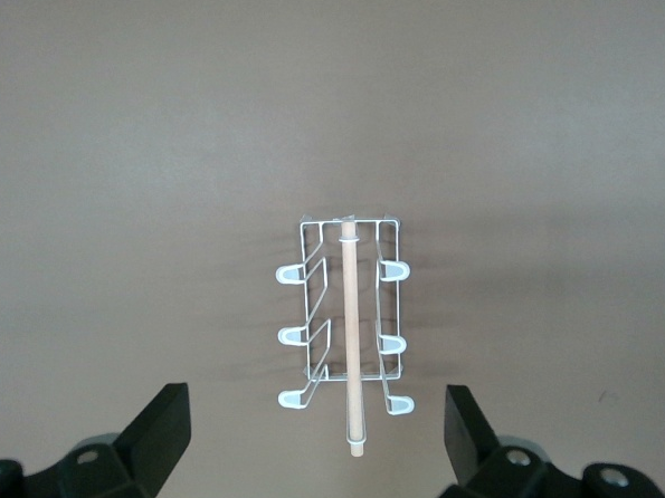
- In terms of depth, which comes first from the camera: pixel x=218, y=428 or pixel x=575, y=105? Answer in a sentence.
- Between pixel x=218, y=428 and pixel x=575, y=105, the lens is nearest to pixel x=575, y=105.
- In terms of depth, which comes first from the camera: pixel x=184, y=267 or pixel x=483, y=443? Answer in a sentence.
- Between pixel x=184, y=267 and pixel x=483, y=443, the lens is nearest to pixel x=483, y=443.
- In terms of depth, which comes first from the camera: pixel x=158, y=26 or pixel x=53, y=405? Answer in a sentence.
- Between pixel x=158, y=26 and pixel x=53, y=405, the lens is nearest to pixel x=158, y=26.
